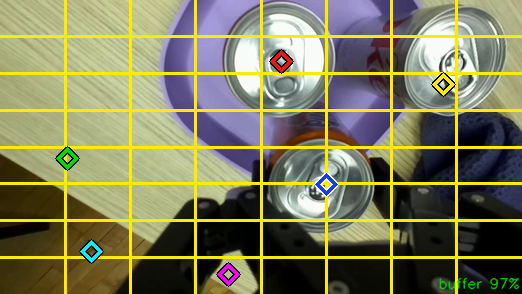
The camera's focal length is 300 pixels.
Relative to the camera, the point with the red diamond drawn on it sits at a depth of one hundred forty-two millimetres.
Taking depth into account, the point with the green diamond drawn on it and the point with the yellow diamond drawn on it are two hundred ninety-five millimetres apart.
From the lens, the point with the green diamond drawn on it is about two hundred sixty-eight millimetres away.
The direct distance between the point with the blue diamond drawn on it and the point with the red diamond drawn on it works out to sixty-six millimetres.
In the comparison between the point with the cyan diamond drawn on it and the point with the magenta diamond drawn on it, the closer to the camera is the point with the magenta diamond drawn on it.
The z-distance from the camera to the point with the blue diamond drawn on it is one hundred fifty-five millimetres.
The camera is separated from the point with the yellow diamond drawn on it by one hundred fifty-four millimetres.
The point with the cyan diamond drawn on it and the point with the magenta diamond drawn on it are one thousand ninety millimetres apart.
